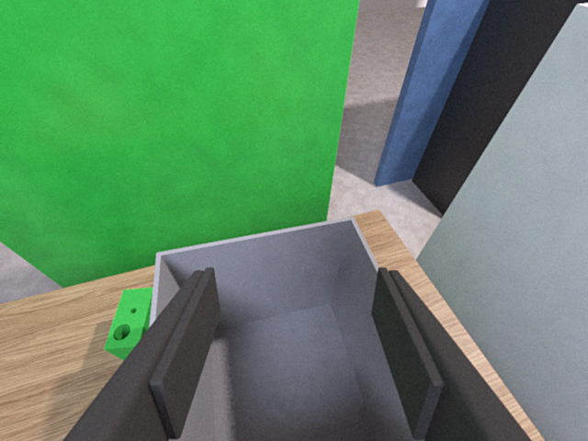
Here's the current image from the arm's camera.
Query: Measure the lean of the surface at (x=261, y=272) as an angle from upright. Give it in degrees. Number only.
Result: 0
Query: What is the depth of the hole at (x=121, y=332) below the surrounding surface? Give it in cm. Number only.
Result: 2.3
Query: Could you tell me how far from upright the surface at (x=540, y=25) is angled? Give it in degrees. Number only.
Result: 0
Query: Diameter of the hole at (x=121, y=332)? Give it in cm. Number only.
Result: 2.0
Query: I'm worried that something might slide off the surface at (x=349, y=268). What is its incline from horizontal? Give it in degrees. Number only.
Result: 90
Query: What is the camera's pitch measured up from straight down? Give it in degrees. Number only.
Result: 41
